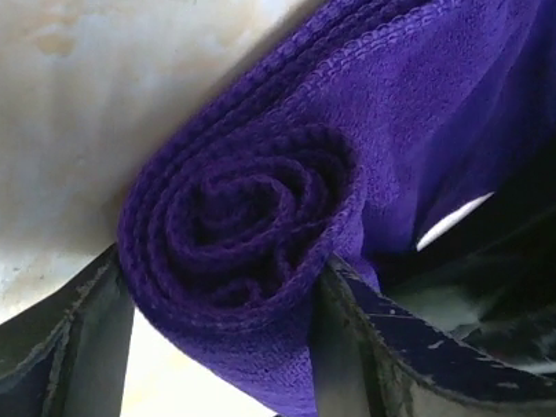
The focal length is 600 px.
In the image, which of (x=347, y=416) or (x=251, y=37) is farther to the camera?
(x=251, y=37)

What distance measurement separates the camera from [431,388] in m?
0.07

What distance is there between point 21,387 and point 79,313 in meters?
0.03

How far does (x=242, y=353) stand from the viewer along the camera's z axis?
140mm

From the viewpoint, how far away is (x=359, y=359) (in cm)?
9.3

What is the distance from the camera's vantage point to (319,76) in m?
0.14

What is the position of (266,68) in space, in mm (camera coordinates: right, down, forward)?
(-3, -33, 138)

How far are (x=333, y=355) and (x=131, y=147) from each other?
0.06 meters

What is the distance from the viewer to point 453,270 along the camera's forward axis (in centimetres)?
19.2

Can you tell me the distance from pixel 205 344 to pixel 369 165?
0.06 meters

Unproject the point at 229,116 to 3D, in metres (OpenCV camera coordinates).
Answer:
(-0.012, -0.022, 0.137)

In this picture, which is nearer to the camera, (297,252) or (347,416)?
(347,416)

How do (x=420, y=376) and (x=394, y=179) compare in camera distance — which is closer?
(x=420, y=376)

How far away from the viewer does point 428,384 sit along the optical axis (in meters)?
0.07

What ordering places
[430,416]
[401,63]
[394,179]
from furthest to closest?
[394,179] > [401,63] > [430,416]

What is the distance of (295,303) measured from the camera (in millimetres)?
135

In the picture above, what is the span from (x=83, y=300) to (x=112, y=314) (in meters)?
0.01

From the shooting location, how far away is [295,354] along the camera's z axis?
14.7 centimetres

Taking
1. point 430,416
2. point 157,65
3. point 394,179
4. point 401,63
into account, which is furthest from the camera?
point 394,179

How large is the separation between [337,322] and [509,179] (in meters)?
0.12

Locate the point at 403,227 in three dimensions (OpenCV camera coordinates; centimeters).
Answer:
(3.9, 0.6, 19.1)

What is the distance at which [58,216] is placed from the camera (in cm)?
12.7
